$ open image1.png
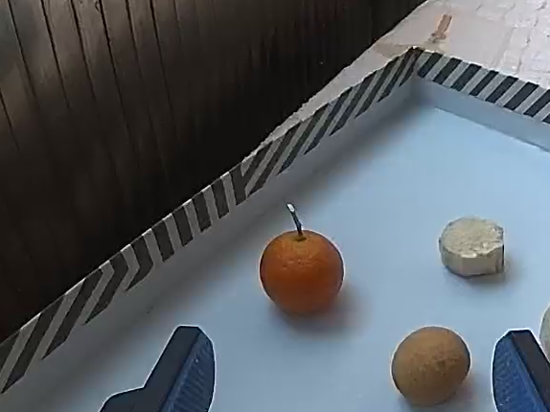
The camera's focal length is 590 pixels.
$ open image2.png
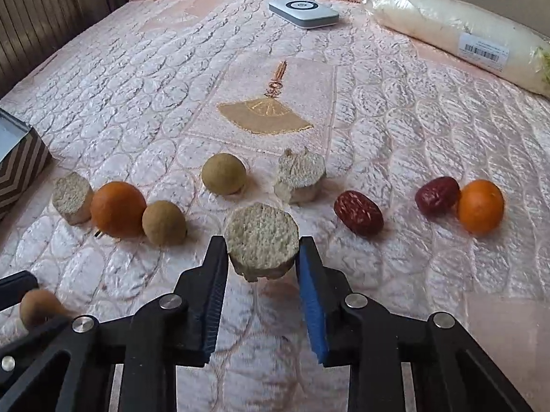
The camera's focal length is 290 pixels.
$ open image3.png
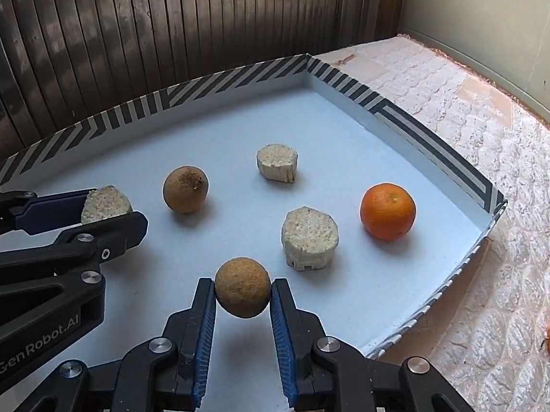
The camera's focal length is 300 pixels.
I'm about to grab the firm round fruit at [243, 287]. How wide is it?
2.2 centimetres

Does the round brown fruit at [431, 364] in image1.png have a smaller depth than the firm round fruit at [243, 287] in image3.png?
no

